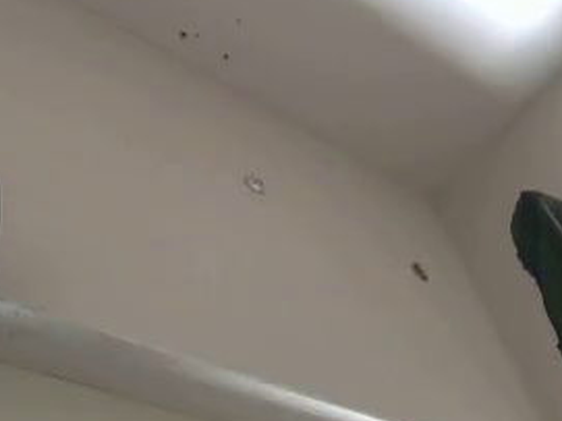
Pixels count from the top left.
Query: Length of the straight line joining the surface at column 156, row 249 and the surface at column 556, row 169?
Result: 153 mm
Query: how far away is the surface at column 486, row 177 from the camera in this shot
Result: 271 mm
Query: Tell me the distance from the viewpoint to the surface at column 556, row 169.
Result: 247 mm
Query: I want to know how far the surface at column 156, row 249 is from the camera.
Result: 164 mm
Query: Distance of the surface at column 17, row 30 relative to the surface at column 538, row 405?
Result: 196 mm
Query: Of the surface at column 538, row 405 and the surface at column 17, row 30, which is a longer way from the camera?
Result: The surface at column 538, row 405
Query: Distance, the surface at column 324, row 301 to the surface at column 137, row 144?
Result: 69 mm
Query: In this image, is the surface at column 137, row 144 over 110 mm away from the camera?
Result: Yes
